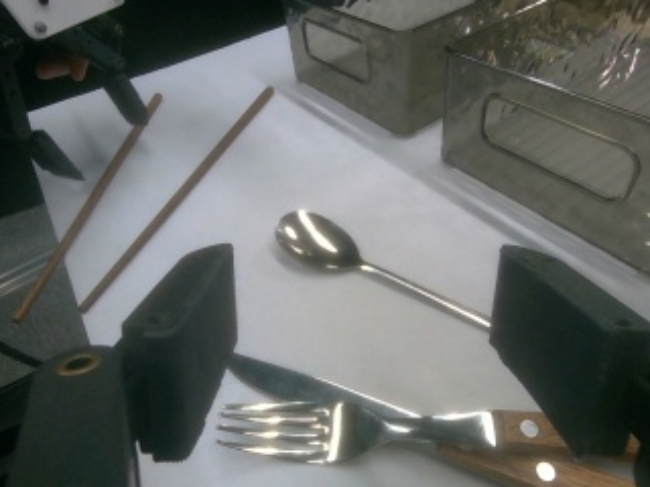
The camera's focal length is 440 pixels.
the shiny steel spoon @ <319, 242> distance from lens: 0.246 m
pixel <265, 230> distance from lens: 0.272 m
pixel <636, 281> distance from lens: 0.216 m
